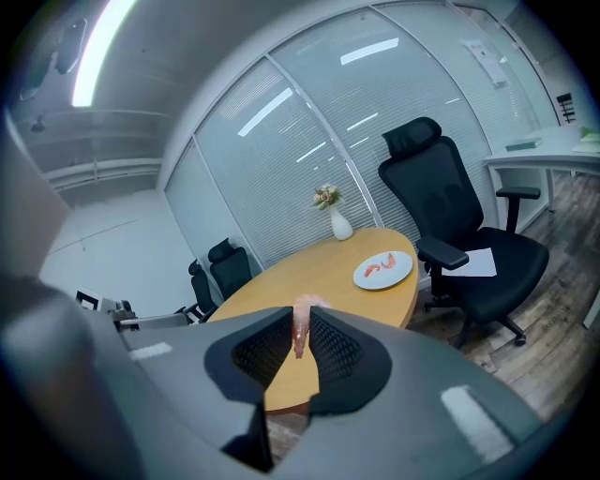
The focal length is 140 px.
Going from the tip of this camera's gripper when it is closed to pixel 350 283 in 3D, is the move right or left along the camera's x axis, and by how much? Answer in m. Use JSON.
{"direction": "right", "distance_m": 0.138}

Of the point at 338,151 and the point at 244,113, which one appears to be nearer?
the point at 338,151

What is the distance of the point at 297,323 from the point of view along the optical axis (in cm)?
10.1

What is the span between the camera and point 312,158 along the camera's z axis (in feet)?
2.88

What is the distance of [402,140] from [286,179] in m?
0.77

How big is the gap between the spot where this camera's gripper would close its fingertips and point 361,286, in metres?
0.26

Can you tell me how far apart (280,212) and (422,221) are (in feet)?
3.04

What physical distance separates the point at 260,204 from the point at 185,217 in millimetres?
1289

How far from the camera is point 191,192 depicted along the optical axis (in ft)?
4.52

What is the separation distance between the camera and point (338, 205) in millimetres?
926

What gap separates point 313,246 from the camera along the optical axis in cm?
99.2

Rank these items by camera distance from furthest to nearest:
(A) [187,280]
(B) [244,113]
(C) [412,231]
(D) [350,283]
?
1. (A) [187,280]
2. (B) [244,113]
3. (C) [412,231]
4. (D) [350,283]

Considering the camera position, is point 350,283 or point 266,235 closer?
point 350,283

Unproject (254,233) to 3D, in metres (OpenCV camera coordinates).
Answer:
(-0.427, -0.037, 1.245)

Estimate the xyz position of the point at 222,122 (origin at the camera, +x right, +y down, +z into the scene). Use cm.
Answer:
(-72.3, -106.2, 98.0)

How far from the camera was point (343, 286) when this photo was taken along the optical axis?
36.7 centimetres

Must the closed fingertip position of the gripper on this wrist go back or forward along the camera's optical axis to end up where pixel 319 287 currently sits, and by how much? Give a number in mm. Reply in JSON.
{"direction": "forward", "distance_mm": 322}

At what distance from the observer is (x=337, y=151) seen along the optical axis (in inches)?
31.73

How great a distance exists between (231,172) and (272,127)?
1.744 ft

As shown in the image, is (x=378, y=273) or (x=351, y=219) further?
(x=351, y=219)

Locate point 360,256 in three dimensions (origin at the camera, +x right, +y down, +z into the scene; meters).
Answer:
(0.207, 0.065, 0.475)

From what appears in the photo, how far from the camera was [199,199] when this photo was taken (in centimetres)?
136.1

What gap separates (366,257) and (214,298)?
2099mm

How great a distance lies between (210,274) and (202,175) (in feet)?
4.23

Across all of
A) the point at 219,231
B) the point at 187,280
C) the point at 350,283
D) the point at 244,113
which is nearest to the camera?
the point at 350,283

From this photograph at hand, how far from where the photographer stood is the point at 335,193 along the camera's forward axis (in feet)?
2.22

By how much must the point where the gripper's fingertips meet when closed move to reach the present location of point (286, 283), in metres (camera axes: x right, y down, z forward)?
(-0.059, 0.145, 0.488)
